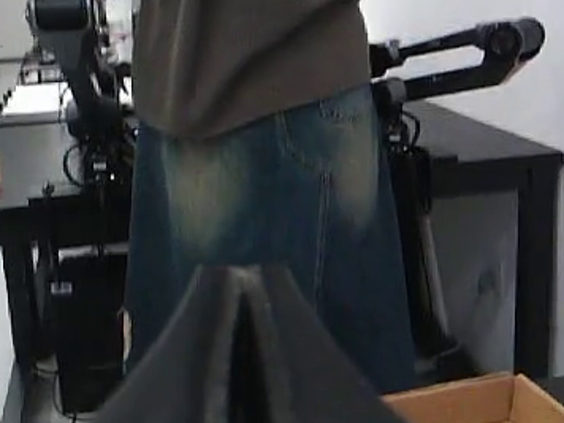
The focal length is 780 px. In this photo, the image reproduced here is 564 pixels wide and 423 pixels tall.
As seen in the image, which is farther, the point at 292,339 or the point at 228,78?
the point at 228,78

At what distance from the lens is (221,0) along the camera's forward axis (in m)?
1.02

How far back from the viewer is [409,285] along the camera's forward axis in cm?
237.3

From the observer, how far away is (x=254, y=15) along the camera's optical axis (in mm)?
1030

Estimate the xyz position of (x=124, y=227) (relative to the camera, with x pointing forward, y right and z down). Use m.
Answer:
(1.382, -0.279, 0.028)

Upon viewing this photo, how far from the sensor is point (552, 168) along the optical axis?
1.56 metres

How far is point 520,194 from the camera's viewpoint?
1579mm

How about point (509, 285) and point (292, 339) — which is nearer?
point (292, 339)

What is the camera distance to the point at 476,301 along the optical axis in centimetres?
195.4

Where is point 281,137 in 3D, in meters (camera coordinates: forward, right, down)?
(1.095, -0.001, -0.104)

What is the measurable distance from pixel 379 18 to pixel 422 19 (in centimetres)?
32.8

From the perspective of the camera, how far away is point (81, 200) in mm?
1350

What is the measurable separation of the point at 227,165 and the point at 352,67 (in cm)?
23.1

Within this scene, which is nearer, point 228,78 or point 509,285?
point 228,78

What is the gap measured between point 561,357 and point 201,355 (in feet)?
5.62

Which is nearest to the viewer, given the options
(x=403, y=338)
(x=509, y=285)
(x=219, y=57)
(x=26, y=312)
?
(x=219, y=57)

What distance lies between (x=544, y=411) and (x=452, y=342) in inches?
60.40

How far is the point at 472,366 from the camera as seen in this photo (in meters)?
2.03

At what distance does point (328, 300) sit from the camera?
119.5 cm

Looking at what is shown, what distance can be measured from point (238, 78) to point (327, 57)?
13.3cm

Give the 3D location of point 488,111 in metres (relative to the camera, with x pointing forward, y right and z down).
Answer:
(1.810, 0.471, -0.230)

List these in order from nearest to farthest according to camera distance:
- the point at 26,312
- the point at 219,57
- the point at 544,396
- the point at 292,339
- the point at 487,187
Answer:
the point at 292,339 → the point at 544,396 → the point at 219,57 → the point at 487,187 → the point at 26,312

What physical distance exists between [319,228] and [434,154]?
0.49 m
